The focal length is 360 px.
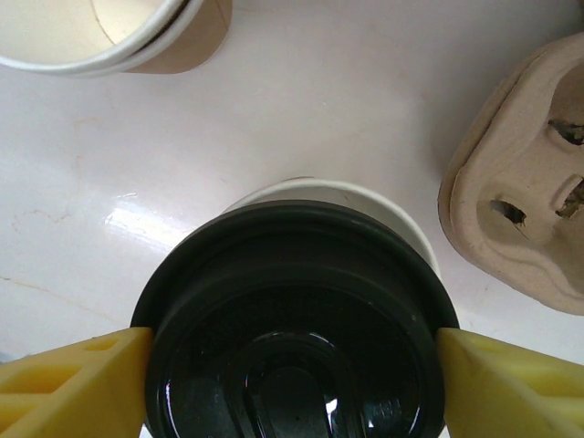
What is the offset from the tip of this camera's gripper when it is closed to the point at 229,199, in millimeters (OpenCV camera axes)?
(-36, -45, 111)

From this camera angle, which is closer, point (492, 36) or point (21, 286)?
point (492, 36)

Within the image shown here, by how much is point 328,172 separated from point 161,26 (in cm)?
12.5

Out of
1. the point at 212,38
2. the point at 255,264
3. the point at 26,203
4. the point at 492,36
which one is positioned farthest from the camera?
the point at 26,203

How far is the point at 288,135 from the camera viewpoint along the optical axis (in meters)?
0.195

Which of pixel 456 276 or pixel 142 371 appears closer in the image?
pixel 142 371

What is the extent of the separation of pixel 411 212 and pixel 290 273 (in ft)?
0.488

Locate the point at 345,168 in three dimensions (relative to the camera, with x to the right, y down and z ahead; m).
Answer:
(0.031, -0.028, 0.199)

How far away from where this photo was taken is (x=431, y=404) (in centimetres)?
8.1

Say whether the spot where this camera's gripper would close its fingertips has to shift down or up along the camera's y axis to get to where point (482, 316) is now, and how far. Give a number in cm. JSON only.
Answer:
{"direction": "down", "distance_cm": 2.7}

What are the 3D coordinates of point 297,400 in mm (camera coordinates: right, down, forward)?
(2, 41, 80)

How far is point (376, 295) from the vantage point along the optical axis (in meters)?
0.075

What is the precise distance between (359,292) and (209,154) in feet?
0.479

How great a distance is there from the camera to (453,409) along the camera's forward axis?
0.083 m

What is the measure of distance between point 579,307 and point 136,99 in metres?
0.236

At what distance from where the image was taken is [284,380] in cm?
7.9

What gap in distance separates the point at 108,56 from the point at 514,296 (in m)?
0.240

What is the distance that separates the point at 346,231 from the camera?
86mm

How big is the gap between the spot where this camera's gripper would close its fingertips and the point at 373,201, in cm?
11.1

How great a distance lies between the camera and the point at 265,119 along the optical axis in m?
0.193

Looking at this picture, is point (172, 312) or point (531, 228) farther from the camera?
point (531, 228)

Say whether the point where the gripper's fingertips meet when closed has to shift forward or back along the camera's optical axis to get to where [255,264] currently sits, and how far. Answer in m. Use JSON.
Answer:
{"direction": "back", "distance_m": 0.019}

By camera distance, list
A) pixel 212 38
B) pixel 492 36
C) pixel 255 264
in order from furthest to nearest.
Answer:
pixel 492 36
pixel 212 38
pixel 255 264

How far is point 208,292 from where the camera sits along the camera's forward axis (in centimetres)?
7.5

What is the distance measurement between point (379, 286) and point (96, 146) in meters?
0.185

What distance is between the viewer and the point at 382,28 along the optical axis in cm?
18.1

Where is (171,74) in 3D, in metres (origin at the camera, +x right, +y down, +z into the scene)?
(-0.063, -0.076, 0.188)
